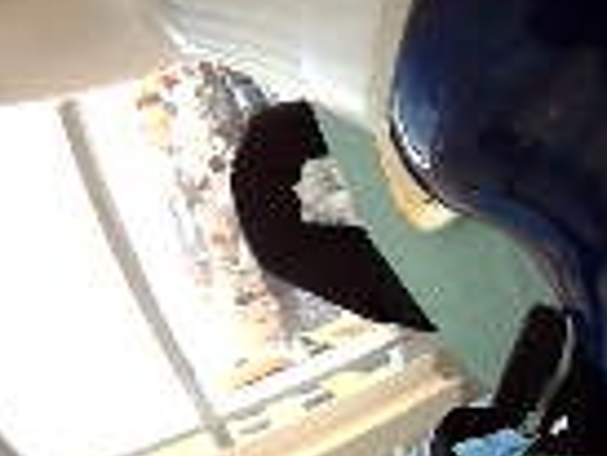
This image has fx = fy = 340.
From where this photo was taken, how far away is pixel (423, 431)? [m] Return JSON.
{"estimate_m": 1.37}

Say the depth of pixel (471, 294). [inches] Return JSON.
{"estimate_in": 12}

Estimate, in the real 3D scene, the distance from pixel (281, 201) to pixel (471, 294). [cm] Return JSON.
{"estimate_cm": 59}

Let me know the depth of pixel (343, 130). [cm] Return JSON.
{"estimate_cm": 45}

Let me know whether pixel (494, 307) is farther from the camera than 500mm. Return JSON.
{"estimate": false}

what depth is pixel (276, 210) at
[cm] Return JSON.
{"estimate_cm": 84}

